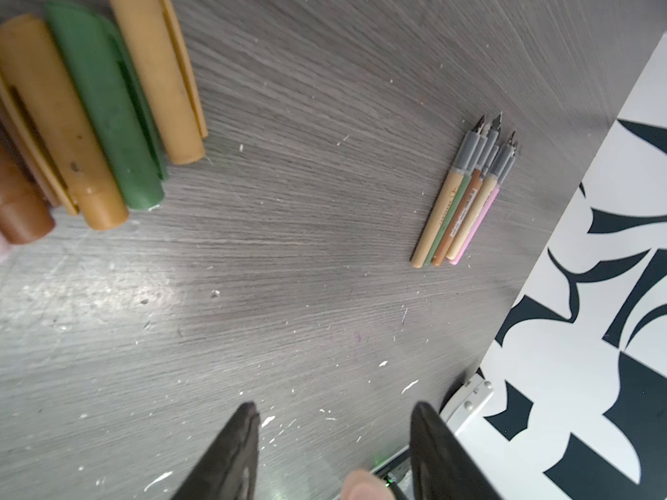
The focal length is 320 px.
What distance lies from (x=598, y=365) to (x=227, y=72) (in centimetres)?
71.6

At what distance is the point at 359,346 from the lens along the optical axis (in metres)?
0.292

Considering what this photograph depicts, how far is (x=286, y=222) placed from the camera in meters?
0.176

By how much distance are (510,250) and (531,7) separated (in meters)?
0.292

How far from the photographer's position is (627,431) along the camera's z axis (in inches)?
21.12

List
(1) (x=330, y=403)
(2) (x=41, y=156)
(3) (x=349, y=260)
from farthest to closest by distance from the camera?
(1) (x=330, y=403), (3) (x=349, y=260), (2) (x=41, y=156)

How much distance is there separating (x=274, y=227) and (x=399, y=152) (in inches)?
3.81

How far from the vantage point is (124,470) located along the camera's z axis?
0.596 ft

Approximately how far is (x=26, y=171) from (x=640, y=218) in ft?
2.440

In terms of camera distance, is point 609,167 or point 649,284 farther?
point 609,167

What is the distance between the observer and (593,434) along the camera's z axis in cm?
56.8

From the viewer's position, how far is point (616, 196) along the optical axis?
0.551 meters

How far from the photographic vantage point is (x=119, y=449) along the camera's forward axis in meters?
0.173

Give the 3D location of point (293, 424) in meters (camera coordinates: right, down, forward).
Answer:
(-0.034, 0.140, 0.279)

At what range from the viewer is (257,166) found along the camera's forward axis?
15.0 cm

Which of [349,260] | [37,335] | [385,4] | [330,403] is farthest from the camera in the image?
[330,403]

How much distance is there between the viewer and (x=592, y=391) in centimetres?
57.0

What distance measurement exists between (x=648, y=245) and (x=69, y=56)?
0.733 meters

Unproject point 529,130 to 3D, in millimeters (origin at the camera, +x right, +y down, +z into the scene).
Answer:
(197, -113, 320)

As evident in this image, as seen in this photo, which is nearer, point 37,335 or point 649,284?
point 37,335

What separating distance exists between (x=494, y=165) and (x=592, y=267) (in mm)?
435

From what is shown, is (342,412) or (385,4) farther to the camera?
(342,412)

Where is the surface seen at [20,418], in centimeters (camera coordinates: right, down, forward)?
(-13.0, 6.5, 13.4)
